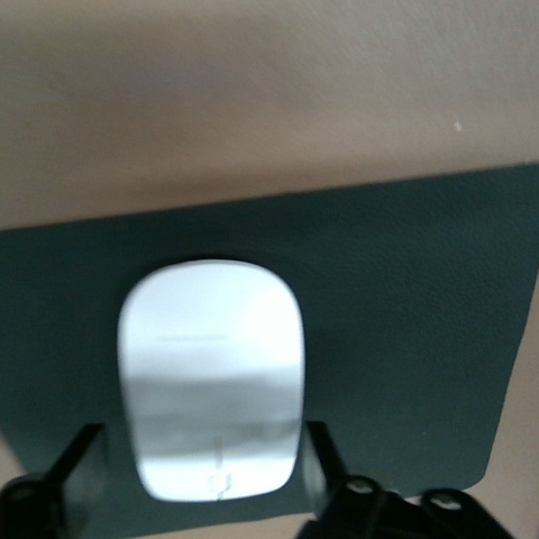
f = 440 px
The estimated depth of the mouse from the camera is 0.148 meters.
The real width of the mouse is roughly 0.064 meters.
